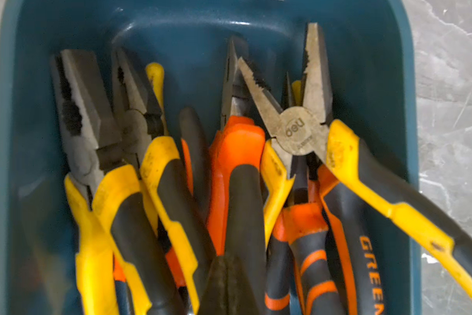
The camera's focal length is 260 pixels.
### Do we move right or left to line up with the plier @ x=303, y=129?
Right.

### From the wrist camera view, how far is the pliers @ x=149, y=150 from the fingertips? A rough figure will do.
Around 2 inches.

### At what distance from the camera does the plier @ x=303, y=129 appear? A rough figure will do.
Around 4 inches.

